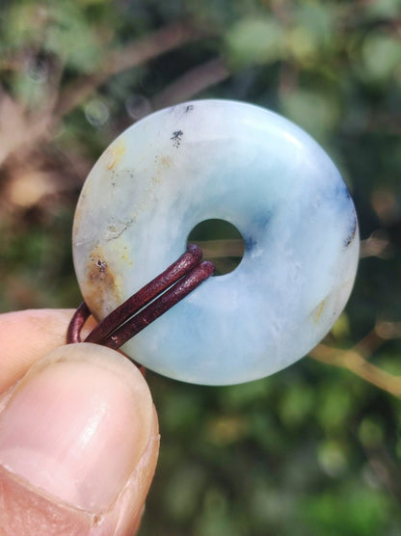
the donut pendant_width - 3 cm
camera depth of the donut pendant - 9 cm
